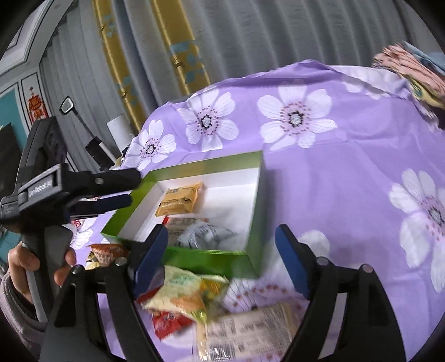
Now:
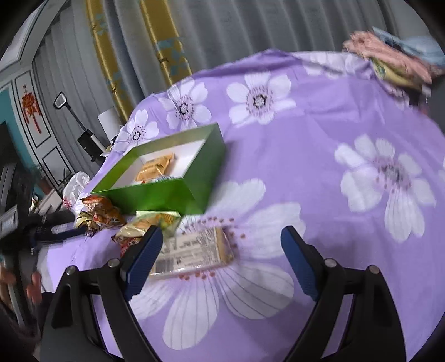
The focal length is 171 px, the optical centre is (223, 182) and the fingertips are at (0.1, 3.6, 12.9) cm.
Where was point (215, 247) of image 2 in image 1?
[286, 331]
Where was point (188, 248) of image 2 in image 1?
[252, 332]
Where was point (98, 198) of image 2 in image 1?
[113, 250]
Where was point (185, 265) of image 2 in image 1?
[251, 352]
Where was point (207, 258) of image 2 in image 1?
[278, 344]
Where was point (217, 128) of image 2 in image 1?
[262, 158]
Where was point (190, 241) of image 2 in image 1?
[254, 323]
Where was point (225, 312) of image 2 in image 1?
out of view
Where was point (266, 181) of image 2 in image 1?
[327, 234]
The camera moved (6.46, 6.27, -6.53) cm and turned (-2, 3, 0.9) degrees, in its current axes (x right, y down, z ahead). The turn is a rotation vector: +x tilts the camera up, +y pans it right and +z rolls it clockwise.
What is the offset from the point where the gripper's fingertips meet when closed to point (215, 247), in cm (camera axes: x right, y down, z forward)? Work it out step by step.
Match in image 1: (286, 331)
Lens distortion: too large to triangulate
Depth by eye ≈ 17.8 cm
Right of the camera ≈ -0.9 cm
Down from the camera ≈ 7.2 cm
From the fingertips = (right, down, depth) - fingertips = (-0.9, 7.2, 17.8) - (0.1, 3.6, 12.9) = (-1.0, 3.6, 4.9) cm
Between the fingers? no
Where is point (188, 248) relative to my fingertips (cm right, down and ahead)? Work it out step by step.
Match in image 1: (252, 332)
Lens distortion: too large to triangulate
Depth by eye ≈ 18.7 cm
Right of the camera ≈ -4.1 cm
Down from the camera ≈ 7.8 cm
From the fingertips = (right, down, depth) - fingertips = (-4.1, 7.8, 18.7) - (0.1, 3.6, 12.9) = (-4.2, 4.2, 5.8) cm
Between the fingers? no
